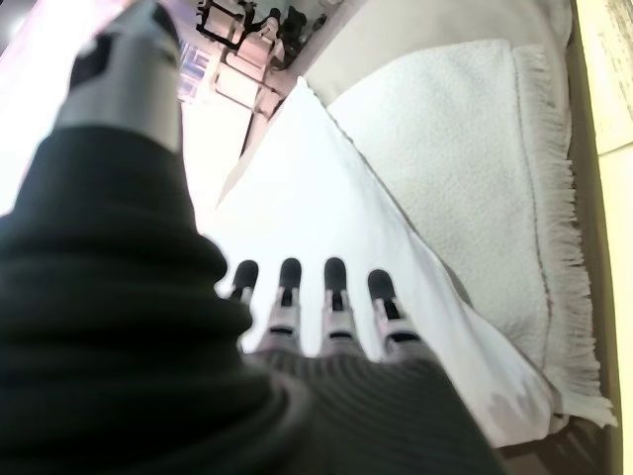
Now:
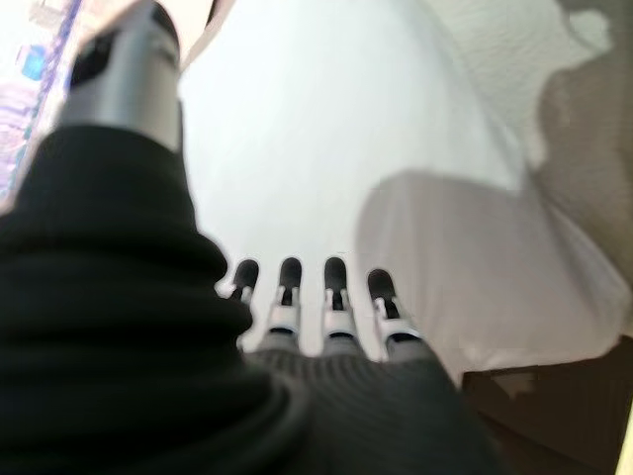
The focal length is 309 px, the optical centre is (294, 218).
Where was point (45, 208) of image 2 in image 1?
on the gripper
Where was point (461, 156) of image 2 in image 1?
[403, 275]
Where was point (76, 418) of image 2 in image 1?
on the gripper
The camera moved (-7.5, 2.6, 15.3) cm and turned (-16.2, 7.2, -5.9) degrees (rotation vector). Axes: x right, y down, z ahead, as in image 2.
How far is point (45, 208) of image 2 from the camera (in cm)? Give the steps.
In image 1: it moves with the camera, so can't triangulate
Depth by eye ≈ 5.5 cm
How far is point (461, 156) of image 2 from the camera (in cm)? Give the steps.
In image 1: (403, 275)
Lens distortion: small
Corrected for the turn = (403, 275) rotated by (16.2, -7.2, 5.9) degrees = (358, 195)
Disparity in x = 358 − 461 = -103 px
Pixels from centre = 358 − 294 = 64 px
Depth = (focal length × move right − pixels from centre × move ahead) / disparity = (309 × (-7.5) − 64 × 15.3) / (-103) = (-2317.5 − 979.2) / (-103) = -3296.7 / (-103) = 32.0 cm
